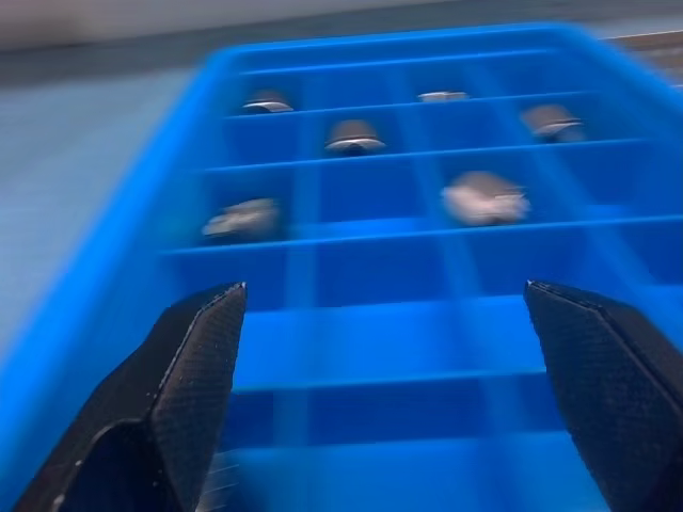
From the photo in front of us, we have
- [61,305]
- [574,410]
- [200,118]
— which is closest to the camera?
[574,410]

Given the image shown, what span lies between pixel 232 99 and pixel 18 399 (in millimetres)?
206

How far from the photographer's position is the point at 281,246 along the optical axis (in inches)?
6.17

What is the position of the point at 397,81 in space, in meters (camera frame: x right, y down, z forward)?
(0.038, -0.119, 0.276)

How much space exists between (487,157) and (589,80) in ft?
0.300

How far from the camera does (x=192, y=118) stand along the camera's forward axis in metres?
0.201

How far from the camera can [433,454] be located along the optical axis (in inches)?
4.73

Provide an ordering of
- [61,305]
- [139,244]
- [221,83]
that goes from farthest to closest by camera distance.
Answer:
[221,83]
[139,244]
[61,305]

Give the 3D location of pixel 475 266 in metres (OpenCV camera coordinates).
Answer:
(0.051, 0.002, 0.159)

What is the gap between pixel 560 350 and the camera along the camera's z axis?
0.086 meters

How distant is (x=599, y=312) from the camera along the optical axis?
0.076 m

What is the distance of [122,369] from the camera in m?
0.065

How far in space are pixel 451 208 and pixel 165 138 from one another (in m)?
0.130

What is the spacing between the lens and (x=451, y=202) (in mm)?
177

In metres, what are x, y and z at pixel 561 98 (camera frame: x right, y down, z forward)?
(0.124, -0.091, 0.232)

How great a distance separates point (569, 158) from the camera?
0.639 feet

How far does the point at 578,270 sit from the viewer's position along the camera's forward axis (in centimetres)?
15.6

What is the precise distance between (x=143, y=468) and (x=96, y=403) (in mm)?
12

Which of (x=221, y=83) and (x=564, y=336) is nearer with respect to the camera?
(x=564, y=336)

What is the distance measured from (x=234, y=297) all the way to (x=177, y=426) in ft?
0.108

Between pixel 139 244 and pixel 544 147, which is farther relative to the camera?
pixel 544 147

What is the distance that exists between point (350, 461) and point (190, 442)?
0.213 feet

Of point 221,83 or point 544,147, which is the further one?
point 221,83
